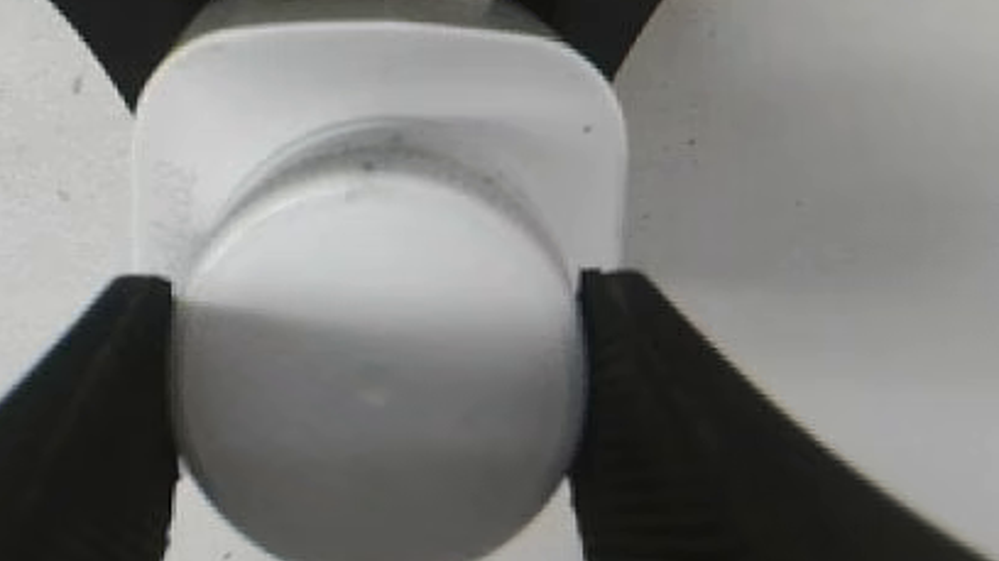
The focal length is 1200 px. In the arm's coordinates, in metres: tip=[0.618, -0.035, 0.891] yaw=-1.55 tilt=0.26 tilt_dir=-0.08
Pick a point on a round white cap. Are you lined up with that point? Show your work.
Round white cap: pixel (378, 376)
Spot straight below the gripper: (379, 365)
Error right in the image: about -0.001 m
Error up in the image: about 0.004 m
Image right, in the arm's axes = (cos(yaw), sin(yaw)) = (cos(-1.55), sin(-1.55)) = (0.021, -1.000)
Image up, in the arm's axes = (-sin(yaw), cos(yaw)) = (1.000, 0.021)
Move = error right * image right + error up * image up = -0.001 * (0.021, -1.000) + 0.004 * (1.000, 0.021) = (0.004, 0.001) m
Target = tip + move = (0.618, -0.035) + (0.004, 0.001) = (0.622, -0.034) m
Length of the move = sqrt(0.004^2 + 0.001^2) = 0.004 m
Lined up (within 0.02 m)? 0.004 < 0.02, so yes
